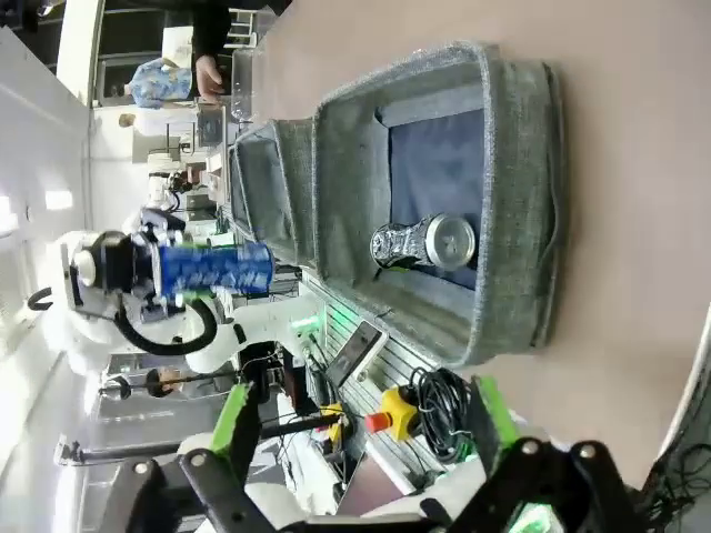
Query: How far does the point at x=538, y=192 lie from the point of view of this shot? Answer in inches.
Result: 9.2in.
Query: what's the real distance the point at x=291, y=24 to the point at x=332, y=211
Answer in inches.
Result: 21.8in.
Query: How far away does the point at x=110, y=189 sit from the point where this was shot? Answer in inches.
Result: 194.4in.
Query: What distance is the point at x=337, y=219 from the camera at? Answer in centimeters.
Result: 48.8cm.
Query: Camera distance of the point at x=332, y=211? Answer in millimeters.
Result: 483mm.
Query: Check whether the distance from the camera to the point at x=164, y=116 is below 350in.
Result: Yes.
